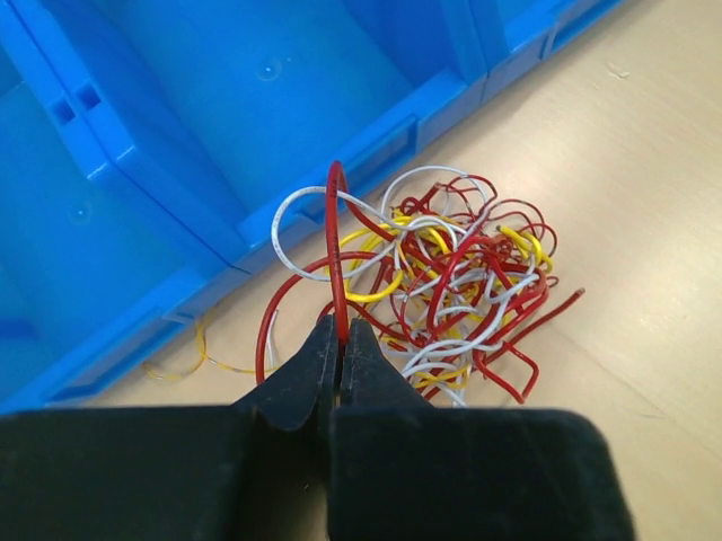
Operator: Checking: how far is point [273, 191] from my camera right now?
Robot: 268 millimetres
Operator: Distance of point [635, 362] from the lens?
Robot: 228 millimetres
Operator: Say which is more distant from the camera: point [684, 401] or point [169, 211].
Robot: point [684, 401]
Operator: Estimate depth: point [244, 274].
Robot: 230 millimetres
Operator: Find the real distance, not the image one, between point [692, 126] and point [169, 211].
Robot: 274 millimetres
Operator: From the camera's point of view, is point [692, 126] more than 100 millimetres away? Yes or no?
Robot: yes
